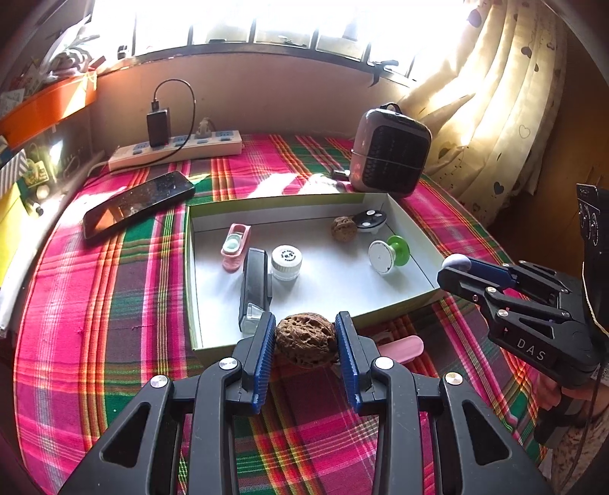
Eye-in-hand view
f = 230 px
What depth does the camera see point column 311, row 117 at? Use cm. It's 49.6 cm away.
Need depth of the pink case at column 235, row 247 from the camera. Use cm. It's 19.5 cm away.
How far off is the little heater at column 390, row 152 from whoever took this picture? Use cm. The little heater at column 390, row 152 sits about 29.3 cm away.
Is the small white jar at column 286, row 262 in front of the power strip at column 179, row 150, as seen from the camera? Yes.
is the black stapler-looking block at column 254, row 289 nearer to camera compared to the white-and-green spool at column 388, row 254 Yes.
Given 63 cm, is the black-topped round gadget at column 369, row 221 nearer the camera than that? Yes.
